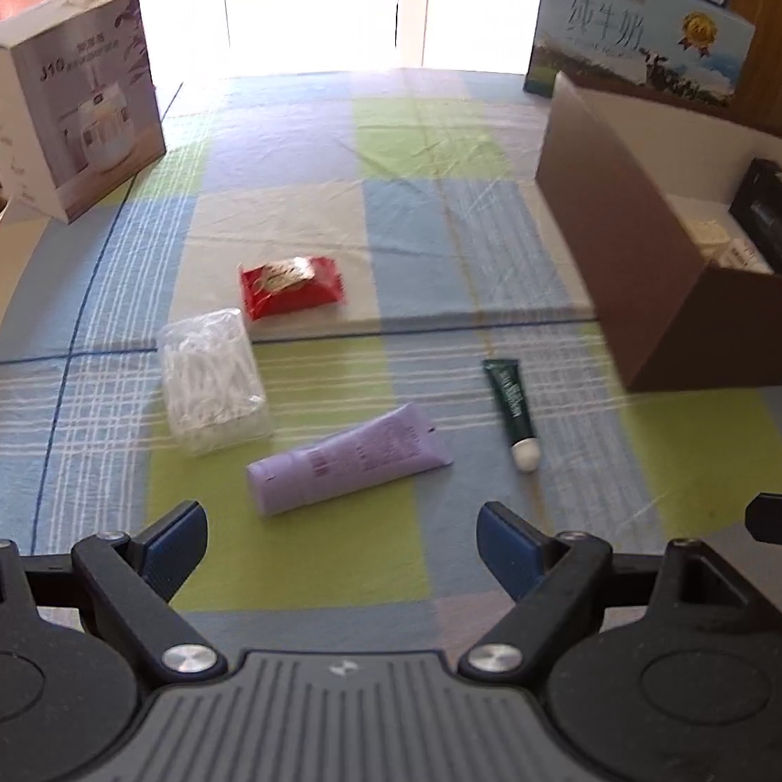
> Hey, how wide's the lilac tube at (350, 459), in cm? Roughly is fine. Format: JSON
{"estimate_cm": 3}
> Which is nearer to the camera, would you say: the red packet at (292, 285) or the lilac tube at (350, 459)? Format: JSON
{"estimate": "lilac tube"}
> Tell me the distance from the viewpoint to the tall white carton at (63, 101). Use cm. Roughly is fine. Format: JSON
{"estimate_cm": 34}
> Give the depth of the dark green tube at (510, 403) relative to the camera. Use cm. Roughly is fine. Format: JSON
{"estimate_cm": 31}
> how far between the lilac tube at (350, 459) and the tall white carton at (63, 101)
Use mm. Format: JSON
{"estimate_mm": 365}
